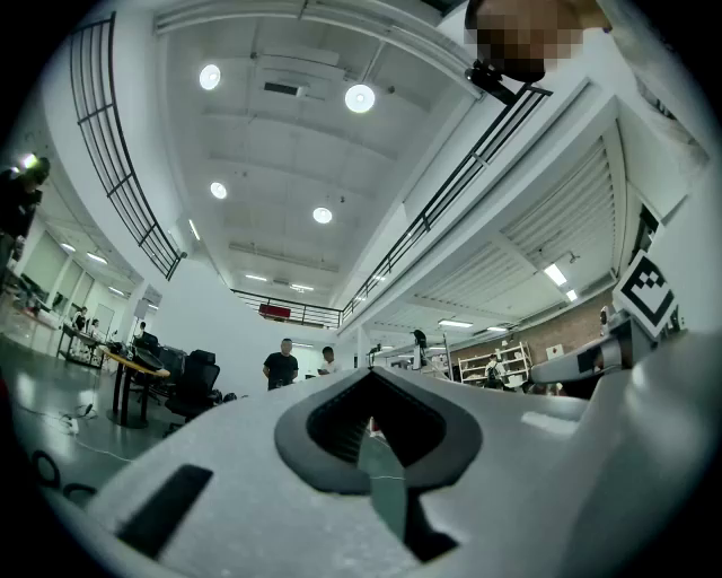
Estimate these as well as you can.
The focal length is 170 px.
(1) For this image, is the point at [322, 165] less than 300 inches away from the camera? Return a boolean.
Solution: True
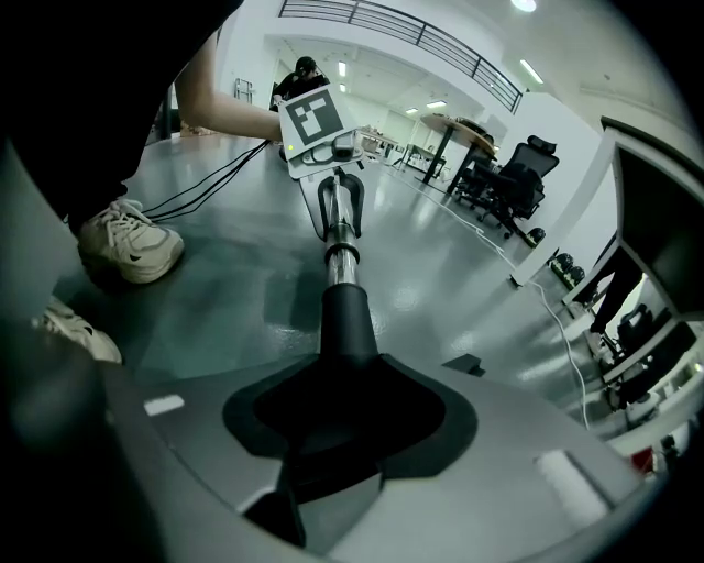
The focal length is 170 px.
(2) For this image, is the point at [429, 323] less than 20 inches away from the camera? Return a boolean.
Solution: True
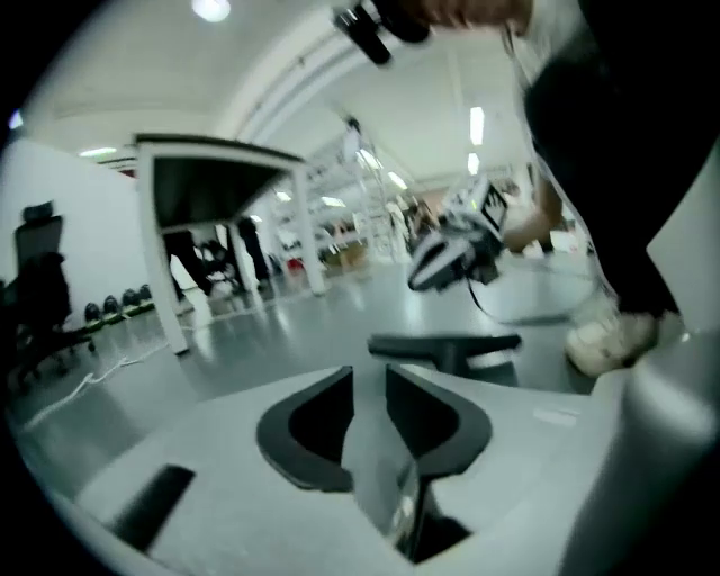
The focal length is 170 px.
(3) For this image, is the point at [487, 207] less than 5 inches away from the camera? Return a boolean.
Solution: False
